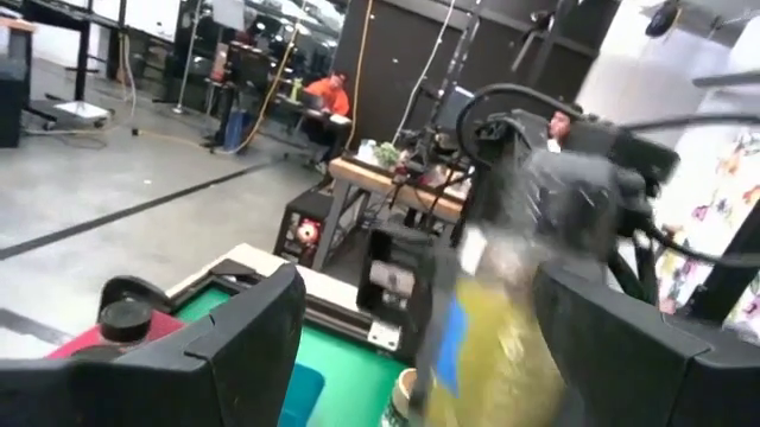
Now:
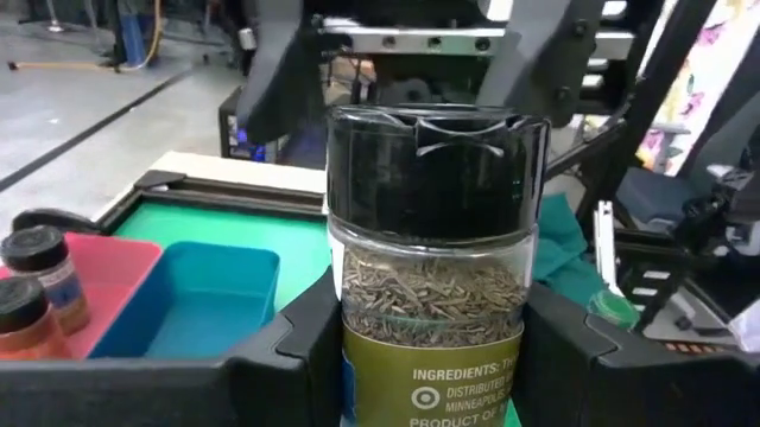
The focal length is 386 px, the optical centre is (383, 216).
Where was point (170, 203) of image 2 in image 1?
[233, 294]
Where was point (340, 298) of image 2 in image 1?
moved
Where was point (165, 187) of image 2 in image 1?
[234, 278]
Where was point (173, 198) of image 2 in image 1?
[238, 290]
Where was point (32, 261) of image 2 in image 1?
[120, 332]
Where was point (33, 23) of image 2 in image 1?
[163, 103]
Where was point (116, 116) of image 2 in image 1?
[197, 189]
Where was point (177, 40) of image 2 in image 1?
[265, 136]
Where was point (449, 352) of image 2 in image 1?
moved
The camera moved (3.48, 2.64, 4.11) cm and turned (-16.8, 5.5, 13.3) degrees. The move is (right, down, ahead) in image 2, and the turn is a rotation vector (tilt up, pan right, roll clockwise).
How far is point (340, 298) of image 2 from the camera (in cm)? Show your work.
Match in image 1: it moved, so can't triangulate
Estimated depth ≈ 8.1 cm
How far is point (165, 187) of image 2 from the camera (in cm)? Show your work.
Match in image 1: (234, 278)
Lens distortion: small
With the camera's turn undone = (234, 278) rotated by (16.8, -5.5, -13.3) degrees = (199, 203)
Shift in x = 199 - 165 = 34 px
Pixels from centre = 199 - 383 = -184 px
Depth = (focal length × move right - pixels from centre × move ahead) / shift = (386 × 3.48 - (-184) × 4.11) / 34 = (1343.28 - (-756.24)) / 34 = 2099.52 / 34 = 61.8 cm
